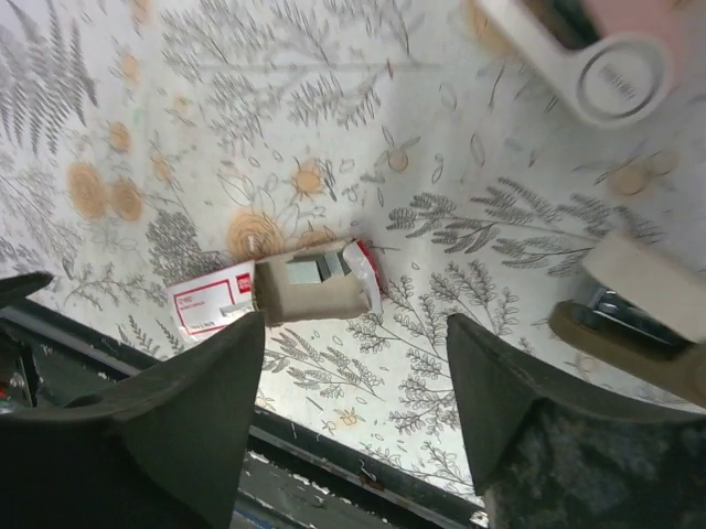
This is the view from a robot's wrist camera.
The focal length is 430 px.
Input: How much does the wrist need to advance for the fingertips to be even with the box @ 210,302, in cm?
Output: 6.0
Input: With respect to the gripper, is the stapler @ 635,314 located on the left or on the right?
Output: right
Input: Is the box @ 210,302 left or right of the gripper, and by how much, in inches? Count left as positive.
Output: 3.2
